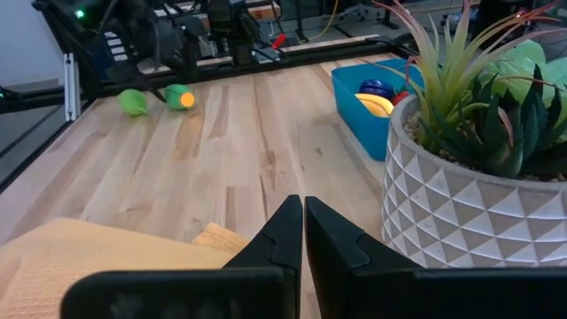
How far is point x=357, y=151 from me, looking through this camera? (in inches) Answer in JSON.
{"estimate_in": 15.5}
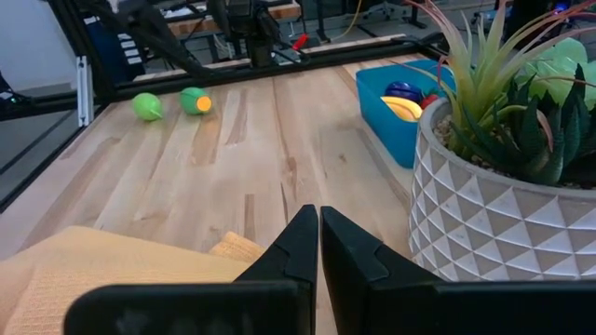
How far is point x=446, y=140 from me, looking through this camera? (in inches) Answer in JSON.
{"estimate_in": 7.8}
